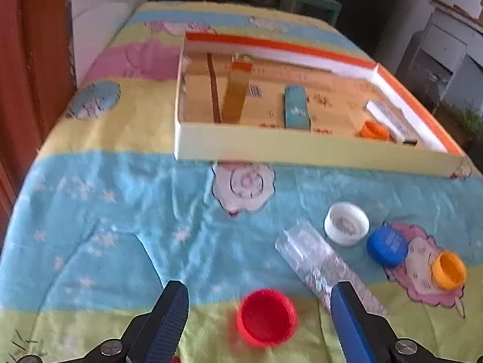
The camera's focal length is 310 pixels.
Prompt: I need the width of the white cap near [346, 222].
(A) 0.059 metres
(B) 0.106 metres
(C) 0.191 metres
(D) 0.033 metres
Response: D

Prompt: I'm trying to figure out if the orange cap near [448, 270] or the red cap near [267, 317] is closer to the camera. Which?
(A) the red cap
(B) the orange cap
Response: A

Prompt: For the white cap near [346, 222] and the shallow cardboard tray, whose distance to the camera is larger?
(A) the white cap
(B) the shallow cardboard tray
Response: B

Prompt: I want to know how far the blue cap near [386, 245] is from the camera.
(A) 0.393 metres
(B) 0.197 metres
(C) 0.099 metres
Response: B

